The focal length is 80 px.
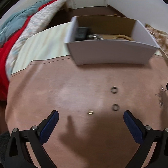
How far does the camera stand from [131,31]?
0.173 m

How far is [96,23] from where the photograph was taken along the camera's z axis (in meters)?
0.171

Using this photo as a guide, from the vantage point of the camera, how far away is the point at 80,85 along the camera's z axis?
0.161 metres

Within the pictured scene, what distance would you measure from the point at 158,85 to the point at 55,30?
0.402m

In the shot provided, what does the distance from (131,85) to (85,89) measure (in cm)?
9.9

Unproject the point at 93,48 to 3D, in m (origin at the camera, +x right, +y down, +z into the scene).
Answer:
(0.016, -0.060, 0.125)

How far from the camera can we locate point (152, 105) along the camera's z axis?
0.123 metres

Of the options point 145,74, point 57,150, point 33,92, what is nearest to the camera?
point 57,150

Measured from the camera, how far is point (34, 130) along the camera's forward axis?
60 millimetres

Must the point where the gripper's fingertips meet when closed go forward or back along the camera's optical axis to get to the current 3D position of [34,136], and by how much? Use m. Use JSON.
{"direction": "back", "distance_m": 0.077}

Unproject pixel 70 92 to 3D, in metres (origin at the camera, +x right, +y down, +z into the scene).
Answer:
(-0.027, 0.017, 0.159)

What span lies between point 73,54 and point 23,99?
17.8 centimetres

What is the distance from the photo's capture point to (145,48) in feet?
0.340

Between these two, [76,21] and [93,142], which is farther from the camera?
[76,21]

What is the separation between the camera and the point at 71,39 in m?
0.129

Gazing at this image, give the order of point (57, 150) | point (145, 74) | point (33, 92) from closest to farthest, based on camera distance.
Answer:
point (57, 150) → point (145, 74) → point (33, 92)

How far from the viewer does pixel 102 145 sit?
115 millimetres

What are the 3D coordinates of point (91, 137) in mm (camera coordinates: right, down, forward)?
(11, 101, 124)

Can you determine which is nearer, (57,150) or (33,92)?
(57,150)

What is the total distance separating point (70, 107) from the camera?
149mm

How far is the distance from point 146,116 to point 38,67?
0.291m

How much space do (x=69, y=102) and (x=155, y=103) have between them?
0.195 m

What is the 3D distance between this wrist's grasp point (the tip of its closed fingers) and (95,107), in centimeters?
1.8

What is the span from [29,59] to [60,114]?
0.218m

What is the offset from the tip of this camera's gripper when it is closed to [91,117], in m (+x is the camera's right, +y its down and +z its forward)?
(0.001, 0.020, 0.010)

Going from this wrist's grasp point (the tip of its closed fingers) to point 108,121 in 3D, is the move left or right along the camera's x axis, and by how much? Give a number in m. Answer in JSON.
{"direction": "right", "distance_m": 0.034}

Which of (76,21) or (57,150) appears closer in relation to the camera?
(57,150)
